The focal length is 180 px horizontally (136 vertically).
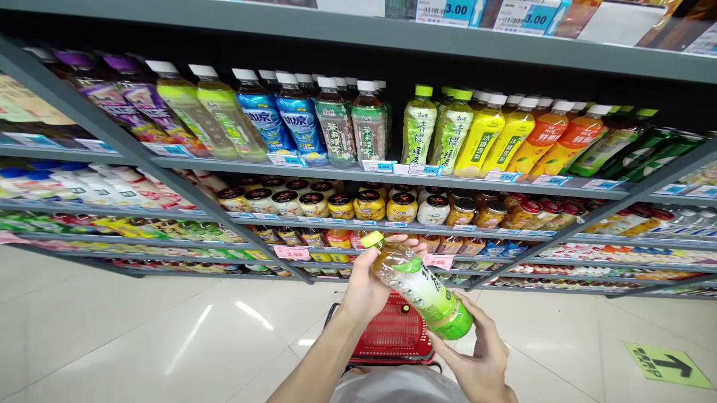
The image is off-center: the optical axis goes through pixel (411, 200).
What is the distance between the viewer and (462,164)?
0.413 metres

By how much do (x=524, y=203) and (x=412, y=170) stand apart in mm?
409

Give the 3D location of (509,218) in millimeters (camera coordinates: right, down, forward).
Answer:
(349, 86, 633)

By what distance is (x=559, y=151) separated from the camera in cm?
39.4

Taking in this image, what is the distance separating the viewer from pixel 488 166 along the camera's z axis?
1.390ft

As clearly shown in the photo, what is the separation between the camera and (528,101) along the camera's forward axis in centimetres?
32.6

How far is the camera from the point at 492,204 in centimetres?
59.3

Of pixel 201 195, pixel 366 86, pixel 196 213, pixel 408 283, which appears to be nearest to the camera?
pixel 408 283

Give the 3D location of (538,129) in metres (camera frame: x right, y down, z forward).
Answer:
(0.255, -0.187, 0.355)

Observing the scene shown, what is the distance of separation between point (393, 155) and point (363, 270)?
1.403 ft

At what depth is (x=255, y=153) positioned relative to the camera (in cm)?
40.7

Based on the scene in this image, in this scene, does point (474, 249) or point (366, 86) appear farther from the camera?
point (474, 249)

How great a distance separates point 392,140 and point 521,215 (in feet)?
1.721

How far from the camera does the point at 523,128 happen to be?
0.346m

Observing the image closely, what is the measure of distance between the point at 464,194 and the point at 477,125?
1.135 feet

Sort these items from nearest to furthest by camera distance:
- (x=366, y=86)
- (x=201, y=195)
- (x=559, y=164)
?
(x=366, y=86), (x=559, y=164), (x=201, y=195)

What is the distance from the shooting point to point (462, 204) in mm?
565

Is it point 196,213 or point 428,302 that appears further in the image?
point 196,213

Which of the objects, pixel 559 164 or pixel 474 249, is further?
pixel 474 249

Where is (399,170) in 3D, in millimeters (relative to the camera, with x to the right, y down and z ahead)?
(-27, -92, 418)

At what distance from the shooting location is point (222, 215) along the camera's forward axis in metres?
0.600

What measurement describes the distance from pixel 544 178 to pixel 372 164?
41.6 cm

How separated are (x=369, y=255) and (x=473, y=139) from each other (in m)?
0.345
